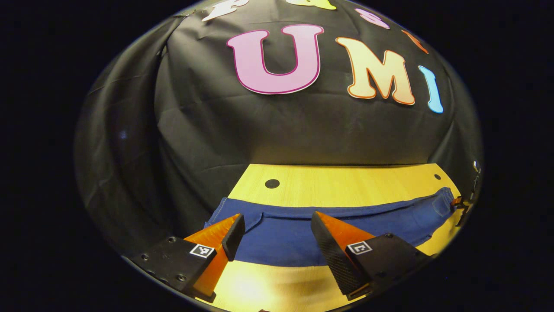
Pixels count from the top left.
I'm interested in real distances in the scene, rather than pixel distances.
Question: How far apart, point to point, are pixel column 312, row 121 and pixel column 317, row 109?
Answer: approximately 2.1 inches

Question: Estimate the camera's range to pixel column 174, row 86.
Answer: approximately 14.0 inches

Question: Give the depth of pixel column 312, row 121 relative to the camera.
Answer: approximately 17.8 inches

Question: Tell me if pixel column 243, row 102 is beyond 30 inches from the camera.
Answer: no

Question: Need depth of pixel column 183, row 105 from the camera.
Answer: approximately 16.5 inches

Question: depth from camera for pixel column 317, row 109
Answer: approximately 16.6 inches

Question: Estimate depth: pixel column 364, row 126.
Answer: approximately 17.1 inches

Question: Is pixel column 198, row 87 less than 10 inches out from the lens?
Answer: no

